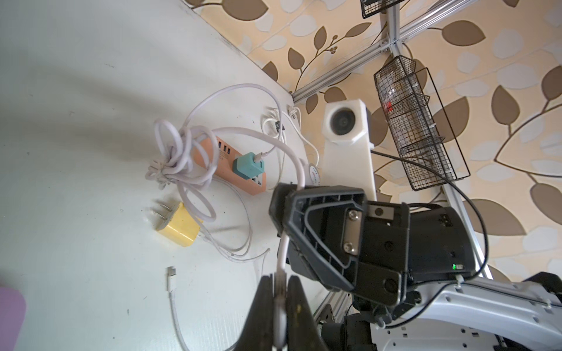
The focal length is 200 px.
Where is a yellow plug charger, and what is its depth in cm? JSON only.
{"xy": [179, 224], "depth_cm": 25.1}
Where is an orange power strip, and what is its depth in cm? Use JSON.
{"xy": [258, 188], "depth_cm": 41.2}
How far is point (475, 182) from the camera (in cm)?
58.0
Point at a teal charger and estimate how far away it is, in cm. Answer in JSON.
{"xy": [247, 165], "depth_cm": 34.2}
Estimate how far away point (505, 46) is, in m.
0.555
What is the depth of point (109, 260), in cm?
20.5
